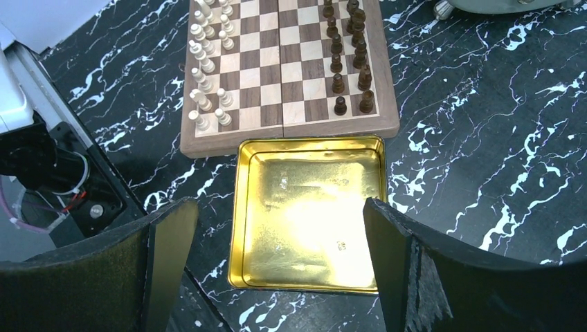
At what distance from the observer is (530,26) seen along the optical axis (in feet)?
1.302

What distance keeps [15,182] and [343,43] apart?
0.547 meters

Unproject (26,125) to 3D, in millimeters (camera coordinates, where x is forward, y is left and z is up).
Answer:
(324, 292, 48)

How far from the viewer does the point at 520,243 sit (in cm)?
32.6

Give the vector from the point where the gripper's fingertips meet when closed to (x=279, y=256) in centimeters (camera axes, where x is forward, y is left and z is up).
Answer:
(21.3, 1.0, -8.8)

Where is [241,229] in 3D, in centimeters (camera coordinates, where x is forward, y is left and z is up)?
(36.1, 6.3, -7.3)

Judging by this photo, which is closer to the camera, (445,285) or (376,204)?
(445,285)

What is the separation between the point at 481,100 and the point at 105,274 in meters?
0.433

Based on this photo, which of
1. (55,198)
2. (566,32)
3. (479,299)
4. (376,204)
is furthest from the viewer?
(55,198)

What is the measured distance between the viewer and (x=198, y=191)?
0.409 meters

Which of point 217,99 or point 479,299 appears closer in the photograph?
point 479,299

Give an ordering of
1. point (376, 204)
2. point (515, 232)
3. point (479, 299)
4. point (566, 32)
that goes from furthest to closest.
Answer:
point (566, 32)
point (515, 232)
point (376, 204)
point (479, 299)

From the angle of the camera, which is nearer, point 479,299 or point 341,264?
point 479,299

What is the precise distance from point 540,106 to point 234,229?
39.8 cm

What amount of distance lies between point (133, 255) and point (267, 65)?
0.370 m

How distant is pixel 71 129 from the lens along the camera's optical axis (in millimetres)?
470

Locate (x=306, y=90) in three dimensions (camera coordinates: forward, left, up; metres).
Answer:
(0.395, -0.016, 0.103)

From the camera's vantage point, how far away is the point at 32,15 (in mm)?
538

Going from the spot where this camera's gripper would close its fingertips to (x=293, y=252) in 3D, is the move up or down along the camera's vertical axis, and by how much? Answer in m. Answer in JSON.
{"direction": "down", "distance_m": 0.083}

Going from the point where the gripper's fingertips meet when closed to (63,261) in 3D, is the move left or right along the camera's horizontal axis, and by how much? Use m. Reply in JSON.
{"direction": "left", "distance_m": 0.045}

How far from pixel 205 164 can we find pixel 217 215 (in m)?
0.075

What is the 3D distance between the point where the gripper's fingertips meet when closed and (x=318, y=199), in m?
0.230

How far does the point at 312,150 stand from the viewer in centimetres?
38.0

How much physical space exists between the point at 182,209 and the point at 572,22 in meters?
0.530

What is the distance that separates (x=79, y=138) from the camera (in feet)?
1.533

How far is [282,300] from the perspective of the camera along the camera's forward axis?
351 mm

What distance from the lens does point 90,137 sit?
0.469m
